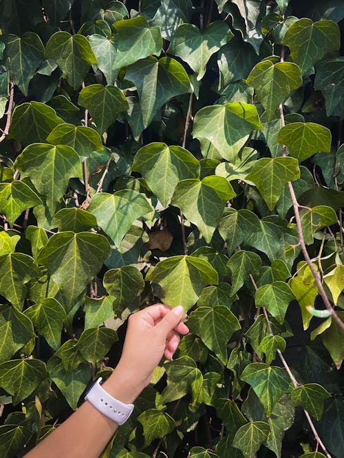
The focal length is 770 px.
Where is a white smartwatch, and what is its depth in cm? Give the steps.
Position in the image: (108, 403)
Endpoints: (89, 388), (127, 418)
Span in the image = sqrt((127 - 89)^2 + (418 - 388)^2) = 48 px
True span ≈ 5.8 cm
Depth = focal length * true span / span in the image = 770 * 5.8 / 48 = 93.0 cm
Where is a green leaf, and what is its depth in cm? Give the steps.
Position in the image: (73, 260)
Endpoints: (55, 282), (97, 234)
Span in the image = sqrt((97 - 55)^2 + (282 - 234)^2) = 64 px
True span ≈ 8.0 cm
Depth = focal length * true span / span in the image = 770 * 8.0 / 64 = 96.2 cm
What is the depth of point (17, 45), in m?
1.091
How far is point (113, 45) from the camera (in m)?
1.062
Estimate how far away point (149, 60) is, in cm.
104.1
